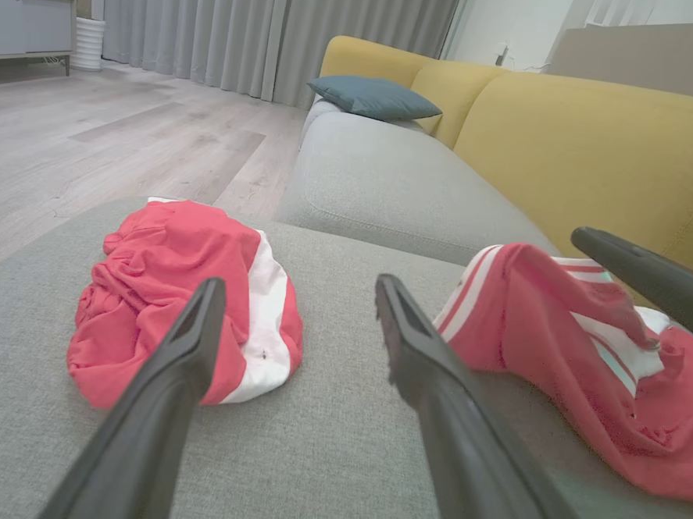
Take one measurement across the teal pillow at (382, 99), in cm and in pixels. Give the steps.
Actual size ≈ 63.8 cm
Edge pixels: (309, 81), (439, 114)
Apparent size = √((439 - 309)² + (114 - 81)²) = 134 px
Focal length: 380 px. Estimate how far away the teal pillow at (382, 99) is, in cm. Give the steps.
Depth = focal length · actual size / apparent size = 380 · 63.8 / 134 = 180.9 cm
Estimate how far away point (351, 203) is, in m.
0.69
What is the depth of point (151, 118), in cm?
216.2
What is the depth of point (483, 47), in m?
2.37
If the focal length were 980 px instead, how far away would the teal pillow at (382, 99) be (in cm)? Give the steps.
Depth = focal length · actual size / apparent size = 980 · 63.8 / 134 = 466.6 cm
